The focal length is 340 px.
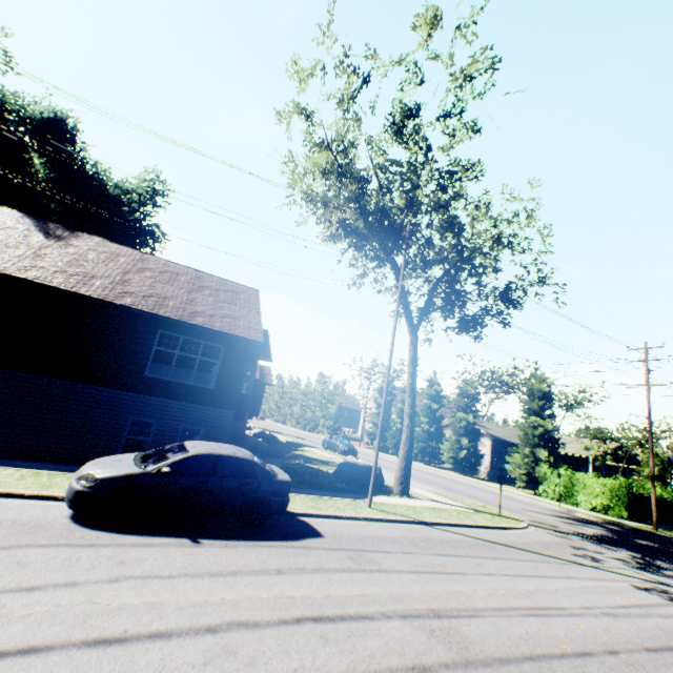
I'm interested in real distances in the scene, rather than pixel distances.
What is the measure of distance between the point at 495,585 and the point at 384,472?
1733 cm

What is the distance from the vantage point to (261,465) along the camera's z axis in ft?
28.7

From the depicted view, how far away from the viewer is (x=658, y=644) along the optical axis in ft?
20.1

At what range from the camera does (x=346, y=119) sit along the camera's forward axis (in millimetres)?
17062

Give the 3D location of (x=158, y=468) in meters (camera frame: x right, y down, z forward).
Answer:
(-3.96, 2.93, 7.47)

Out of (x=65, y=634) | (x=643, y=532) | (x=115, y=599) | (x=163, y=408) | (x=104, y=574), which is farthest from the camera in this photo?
(x=643, y=532)

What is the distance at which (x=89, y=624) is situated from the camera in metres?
3.96

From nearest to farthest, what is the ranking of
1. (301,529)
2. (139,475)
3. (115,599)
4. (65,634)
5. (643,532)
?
(65,634), (115,599), (139,475), (301,529), (643,532)

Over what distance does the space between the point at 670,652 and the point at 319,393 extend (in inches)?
2740

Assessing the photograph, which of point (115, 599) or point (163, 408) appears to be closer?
point (115, 599)

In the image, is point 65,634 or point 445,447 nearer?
point 65,634

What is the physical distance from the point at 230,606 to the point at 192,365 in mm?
30223

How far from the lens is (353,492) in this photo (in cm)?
1447

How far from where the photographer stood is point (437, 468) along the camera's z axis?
129 ft

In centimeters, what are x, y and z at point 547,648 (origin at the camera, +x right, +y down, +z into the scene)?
(331, 489, 528)

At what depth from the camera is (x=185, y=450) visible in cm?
814

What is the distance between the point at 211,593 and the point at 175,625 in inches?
35.1

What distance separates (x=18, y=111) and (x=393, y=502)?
42919 mm

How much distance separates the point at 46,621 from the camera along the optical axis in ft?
12.7

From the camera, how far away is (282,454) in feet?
88.9

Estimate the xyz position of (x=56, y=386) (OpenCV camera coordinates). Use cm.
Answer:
(-1087, 194, 1305)

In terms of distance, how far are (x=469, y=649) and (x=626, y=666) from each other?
2.63m

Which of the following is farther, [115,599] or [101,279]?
[101,279]
